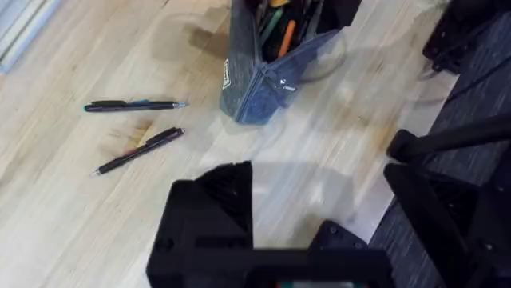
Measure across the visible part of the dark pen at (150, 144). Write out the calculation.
Actual size ≈ 14.7 cm
Endpoints: (91, 174), (183, 128)
Apparent size = √((183 - 91)² + (174 - 128)²) = 103 px
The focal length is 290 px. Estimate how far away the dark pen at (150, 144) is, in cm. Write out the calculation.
Depth = focal length × actual size / apparent size = 290 × 14.7 / 103 = 41.4 cm
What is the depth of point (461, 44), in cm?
44.3
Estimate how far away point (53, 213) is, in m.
0.407
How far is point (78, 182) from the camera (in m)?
0.414
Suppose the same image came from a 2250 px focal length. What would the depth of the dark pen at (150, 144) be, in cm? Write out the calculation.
Depth = focal length × actual size / apparent size = 2250 × 14.7 / 103 = 321.1 cm
